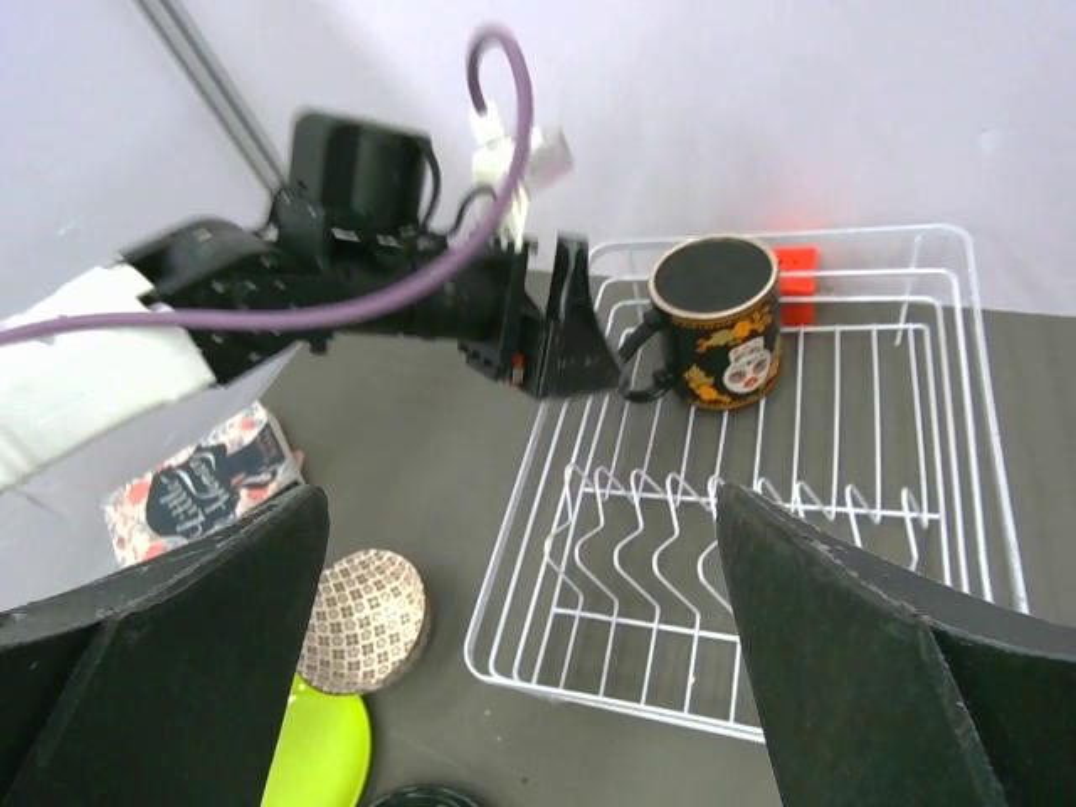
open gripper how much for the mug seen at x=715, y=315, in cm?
10.8 cm

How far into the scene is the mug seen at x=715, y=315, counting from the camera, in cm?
49.9 cm

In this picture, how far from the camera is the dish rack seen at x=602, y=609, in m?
0.519 m

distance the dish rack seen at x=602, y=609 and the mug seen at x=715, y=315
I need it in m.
0.244 m

